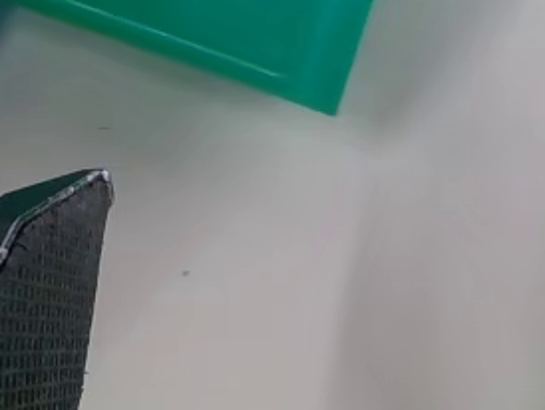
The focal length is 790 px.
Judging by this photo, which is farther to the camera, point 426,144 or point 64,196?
point 426,144

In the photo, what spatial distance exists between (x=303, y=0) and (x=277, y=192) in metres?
0.051

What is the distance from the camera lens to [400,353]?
18.5 cm

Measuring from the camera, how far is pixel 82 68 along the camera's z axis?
207 millimetres

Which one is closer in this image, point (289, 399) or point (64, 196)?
point (64, 196)

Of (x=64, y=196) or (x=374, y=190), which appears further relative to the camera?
(x=374, y=190)

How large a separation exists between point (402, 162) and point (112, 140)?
0.075 metres

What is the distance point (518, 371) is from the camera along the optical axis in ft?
0.607

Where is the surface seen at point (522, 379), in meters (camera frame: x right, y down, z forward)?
(0.057, 0.040, 0.184)

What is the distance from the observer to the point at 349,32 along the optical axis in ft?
0.570

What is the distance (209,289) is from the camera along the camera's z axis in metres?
0.186

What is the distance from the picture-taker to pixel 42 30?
0.211 m

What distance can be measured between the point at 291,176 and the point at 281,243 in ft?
0.062

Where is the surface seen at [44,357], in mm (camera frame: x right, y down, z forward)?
(-22, 15, 78)

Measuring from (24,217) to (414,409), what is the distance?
125 mm

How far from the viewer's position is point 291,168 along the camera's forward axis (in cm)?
20.2

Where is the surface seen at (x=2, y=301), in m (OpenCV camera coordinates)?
(-0.024, 0.008, 0.069)

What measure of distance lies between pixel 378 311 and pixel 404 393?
0.76 inches

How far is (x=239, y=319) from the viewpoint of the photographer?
0.184m

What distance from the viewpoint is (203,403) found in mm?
175
